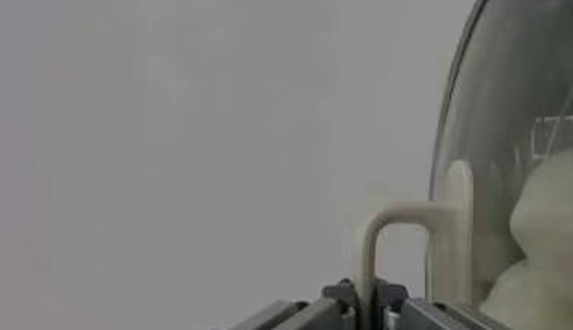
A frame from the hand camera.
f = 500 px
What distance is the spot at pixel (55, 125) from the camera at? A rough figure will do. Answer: 53 centimeters
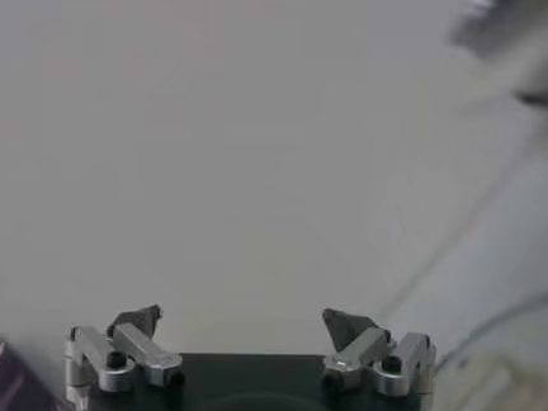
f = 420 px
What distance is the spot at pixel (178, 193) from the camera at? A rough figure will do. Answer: 64 centimeters
